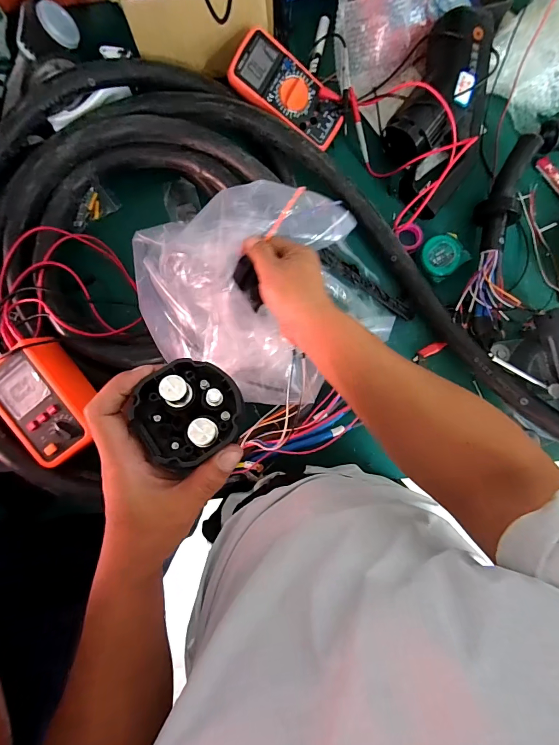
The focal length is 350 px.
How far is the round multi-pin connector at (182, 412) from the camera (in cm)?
24.2
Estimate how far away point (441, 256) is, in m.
0.52
